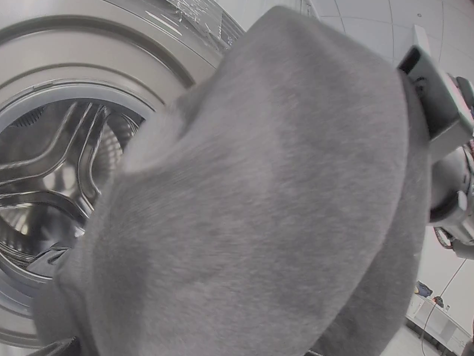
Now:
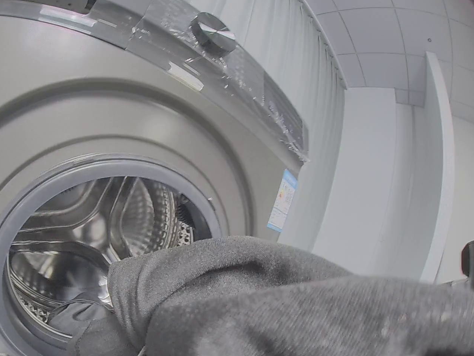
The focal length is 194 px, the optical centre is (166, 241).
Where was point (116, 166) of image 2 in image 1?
[73, 88]
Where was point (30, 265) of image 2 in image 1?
[5, 223]
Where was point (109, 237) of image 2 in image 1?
[81, 186]
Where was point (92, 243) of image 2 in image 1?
[64, 191]
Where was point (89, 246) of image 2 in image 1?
[61, 195]
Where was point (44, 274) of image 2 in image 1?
[20, 231]
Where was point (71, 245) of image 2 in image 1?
[43, 194]
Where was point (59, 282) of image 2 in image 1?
[35, 236]
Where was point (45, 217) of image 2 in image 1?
[15, 168]
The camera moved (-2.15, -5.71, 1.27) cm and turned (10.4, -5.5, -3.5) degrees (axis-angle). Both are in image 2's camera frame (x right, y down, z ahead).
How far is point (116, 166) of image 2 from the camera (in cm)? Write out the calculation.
In image 1: (73, 88)
Lens distortion: too large to triangulate
Depth ≈ 17.7 cm
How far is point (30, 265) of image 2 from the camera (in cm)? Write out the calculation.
In image 1: (5, 223)
Lens distortion: too large to triangulate
Depth ≈ 43.5 cm
